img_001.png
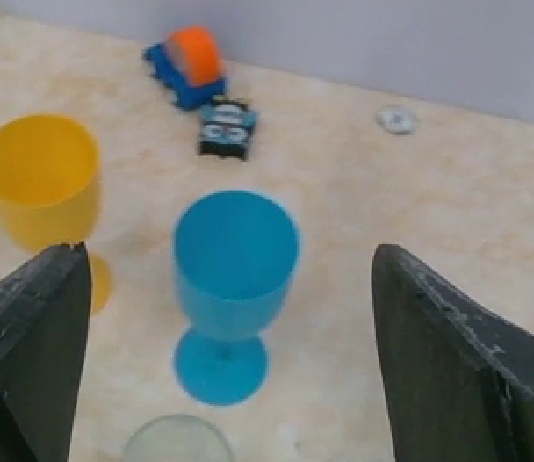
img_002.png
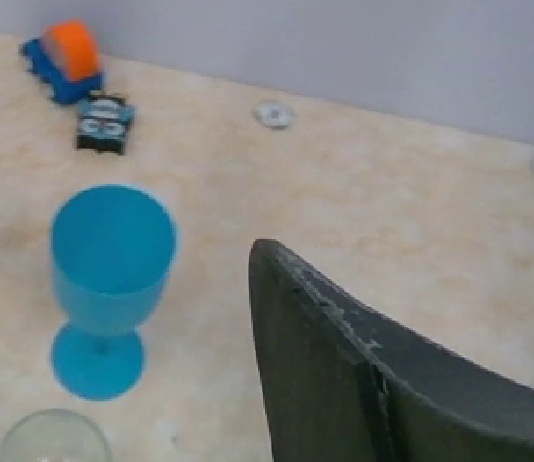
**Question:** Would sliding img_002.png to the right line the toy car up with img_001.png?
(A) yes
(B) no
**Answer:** (A) yes

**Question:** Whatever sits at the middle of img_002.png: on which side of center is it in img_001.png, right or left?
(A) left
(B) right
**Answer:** (B) right

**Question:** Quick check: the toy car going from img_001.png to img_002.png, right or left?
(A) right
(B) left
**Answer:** (B) left

